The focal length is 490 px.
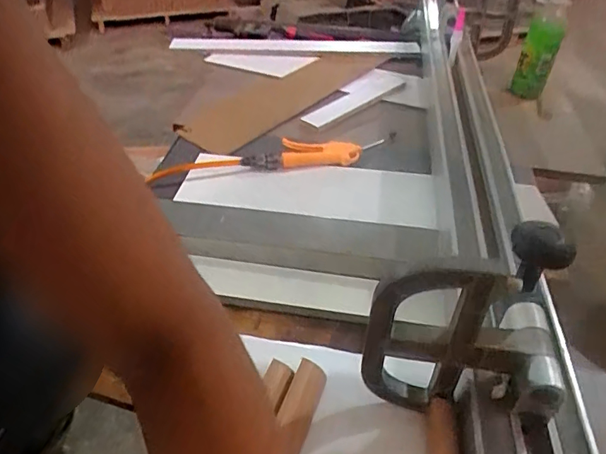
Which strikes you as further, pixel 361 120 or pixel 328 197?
pixel 361 120

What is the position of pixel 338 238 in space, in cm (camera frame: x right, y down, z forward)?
(4.5, 1.4, 62.2)

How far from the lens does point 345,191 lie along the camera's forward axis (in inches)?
30.64

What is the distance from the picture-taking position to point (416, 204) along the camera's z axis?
0.788 m

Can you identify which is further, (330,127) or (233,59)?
(233,59)

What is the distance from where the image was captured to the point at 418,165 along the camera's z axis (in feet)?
2.607

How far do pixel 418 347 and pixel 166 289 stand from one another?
221 mm

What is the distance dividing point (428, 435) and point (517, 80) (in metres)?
0.847

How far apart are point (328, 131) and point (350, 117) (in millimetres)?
69

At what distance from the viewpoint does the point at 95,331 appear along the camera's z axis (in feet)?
0.792

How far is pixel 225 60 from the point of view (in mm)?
1007

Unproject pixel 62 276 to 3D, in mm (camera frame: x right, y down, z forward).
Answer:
(-115, 24, 233)

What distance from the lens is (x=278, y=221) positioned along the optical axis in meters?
0.638

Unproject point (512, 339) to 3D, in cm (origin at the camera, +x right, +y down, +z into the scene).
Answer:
(16.0, 8.6, 37.1)

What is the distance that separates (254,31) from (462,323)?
3.308ft

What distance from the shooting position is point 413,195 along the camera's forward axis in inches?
30.61

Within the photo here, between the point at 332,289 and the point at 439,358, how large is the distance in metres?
0.225

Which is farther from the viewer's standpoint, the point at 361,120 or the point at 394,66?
the point at 394,66

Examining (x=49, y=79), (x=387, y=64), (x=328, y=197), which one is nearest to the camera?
(x=49, y=79)

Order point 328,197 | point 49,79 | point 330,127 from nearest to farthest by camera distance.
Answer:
point 49,79 < point 328,197 < point 330,127

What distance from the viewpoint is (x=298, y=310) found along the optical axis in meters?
0.566

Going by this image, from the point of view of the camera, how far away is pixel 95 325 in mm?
241

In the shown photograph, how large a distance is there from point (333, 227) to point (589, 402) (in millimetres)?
334
